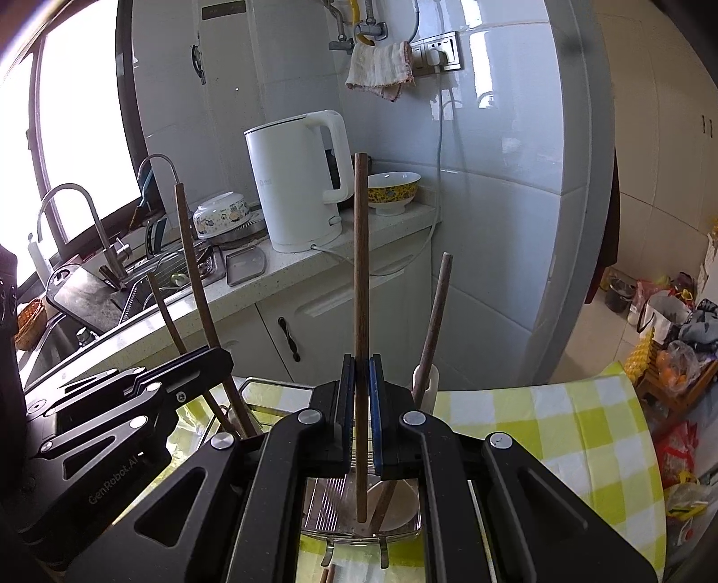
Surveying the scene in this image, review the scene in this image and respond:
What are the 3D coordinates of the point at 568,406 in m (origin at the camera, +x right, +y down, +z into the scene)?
(0.274, 0.145, 0.267)

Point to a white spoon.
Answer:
[395,498]

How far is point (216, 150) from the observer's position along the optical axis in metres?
0.677

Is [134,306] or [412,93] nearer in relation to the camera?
[412,93]

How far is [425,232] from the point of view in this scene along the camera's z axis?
2.126 ft

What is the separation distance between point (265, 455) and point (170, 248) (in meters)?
0.896

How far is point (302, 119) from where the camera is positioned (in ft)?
1.290

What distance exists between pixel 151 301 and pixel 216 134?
53.3 centimetres

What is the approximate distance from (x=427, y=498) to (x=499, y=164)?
0.536 metres

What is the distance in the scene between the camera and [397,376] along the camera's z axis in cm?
88.0

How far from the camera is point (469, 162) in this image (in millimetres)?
481

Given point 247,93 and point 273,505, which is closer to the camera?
point 273,505

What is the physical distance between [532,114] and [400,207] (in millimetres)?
347

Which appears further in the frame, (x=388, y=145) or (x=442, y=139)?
(x=388, y=145)

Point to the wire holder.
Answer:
(359, 525)

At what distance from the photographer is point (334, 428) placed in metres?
0.075

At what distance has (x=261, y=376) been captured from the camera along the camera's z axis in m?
0.586

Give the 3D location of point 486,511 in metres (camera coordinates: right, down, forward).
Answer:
(0.033, 0.057, 0.051)

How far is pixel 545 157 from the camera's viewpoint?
13.35 inches
